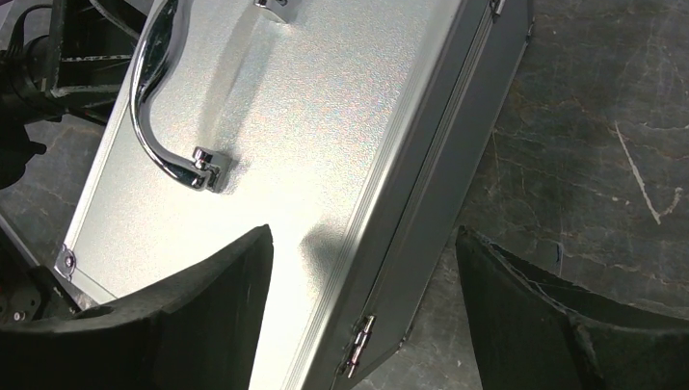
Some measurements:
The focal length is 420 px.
Tell me how far into the scene the point at x=672, y=154 sits, measured from the camera. [millimetres] Digits only.
Answer: 245
Tell me the distance from the viewpoint to the point at x=416, y=88. [millimetres] Digits only.
Answer: 141
the camera and the point at x=646, y=146 more than 400mm apart? Answer yes or no.
Answer: no
Check whether the point at x=129, y=277 lies at a greater depth than the point at x=289, y=300. Answer yes or no.
Answer: yes
Compute the depth of the point at x=320, y=201 in camera coordinates. [millimetres] Digits only.
Answer: 155
Give me the depth of the point at x=388, y=11. [millimetres] Digits only.
Answer: 148
